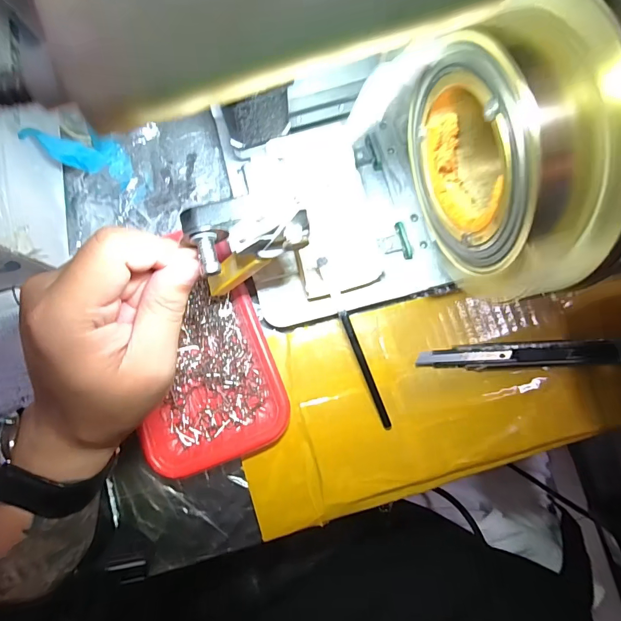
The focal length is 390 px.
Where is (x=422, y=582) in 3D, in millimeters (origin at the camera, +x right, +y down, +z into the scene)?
(94, 231, 360)

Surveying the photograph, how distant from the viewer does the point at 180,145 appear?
0.313 metres

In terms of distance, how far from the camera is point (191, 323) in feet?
0.959

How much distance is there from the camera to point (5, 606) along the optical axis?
21.1cm

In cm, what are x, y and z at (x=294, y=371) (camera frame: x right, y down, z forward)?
(-1.3, 4.4, 29.2)

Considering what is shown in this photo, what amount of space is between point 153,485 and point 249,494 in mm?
69

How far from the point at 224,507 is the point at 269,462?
4.4 centimetres

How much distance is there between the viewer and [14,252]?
219mm

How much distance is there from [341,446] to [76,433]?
0.173 metres

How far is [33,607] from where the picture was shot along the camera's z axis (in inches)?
8.63

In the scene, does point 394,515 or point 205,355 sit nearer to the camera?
point 205,355

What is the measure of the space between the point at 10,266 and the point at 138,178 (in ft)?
0.409

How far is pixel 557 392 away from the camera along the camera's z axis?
302 mm

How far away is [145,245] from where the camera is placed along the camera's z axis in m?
0.171

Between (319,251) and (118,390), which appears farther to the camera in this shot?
(319,251)

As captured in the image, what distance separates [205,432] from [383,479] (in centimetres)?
13.1

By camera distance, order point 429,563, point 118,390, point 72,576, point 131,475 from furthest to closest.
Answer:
point 429,563 → point 131,475 → point 72,576 → point 118,390

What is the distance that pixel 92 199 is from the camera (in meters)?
0.308

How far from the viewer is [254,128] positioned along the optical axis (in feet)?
0.794

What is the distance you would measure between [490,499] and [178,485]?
334mm

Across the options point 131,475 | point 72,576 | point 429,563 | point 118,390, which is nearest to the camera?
point 118,390

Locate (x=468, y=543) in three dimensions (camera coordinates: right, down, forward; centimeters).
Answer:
(14.9, 22.2, 40.7)
